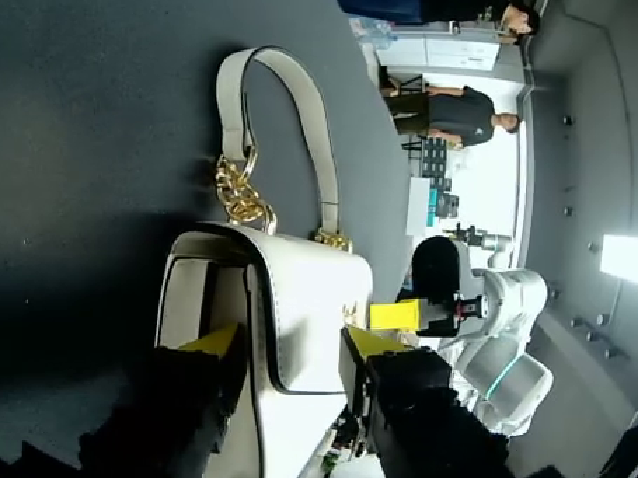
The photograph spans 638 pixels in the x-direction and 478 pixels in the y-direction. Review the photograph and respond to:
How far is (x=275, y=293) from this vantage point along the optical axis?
0.10 meters

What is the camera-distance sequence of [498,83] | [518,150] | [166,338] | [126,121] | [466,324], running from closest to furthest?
[126,121], [166,338], [466,324], [498,83], [518,150]

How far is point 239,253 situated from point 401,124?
3054 mm

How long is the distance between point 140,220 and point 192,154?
41 mm

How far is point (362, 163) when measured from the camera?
432 mm

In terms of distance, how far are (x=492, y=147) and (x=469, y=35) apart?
251.3 cm

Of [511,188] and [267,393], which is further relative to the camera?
[511,188]

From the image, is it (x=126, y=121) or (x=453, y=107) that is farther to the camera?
(x=453, y=107)

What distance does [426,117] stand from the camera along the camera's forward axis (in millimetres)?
2651

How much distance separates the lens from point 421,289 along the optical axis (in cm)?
34.9

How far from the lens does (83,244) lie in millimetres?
78

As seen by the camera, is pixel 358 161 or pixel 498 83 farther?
pixel 498 83

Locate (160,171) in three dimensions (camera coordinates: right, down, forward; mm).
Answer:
(-65, -27, 108)

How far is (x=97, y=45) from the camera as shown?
0.07 meters

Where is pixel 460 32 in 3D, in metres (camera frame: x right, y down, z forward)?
(2.176, -2.954, 3.217)

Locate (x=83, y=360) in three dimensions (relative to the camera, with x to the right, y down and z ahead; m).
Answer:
(-0.086, 0.048, 0.078)

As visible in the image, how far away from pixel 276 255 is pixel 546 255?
6.32m

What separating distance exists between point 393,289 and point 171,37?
1.24m

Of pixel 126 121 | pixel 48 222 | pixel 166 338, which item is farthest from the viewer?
pixel 166 338

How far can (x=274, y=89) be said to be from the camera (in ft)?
0.59

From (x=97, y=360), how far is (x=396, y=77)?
574.9 centimetres

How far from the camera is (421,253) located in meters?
0.36

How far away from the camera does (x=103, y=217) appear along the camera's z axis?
0.279ft
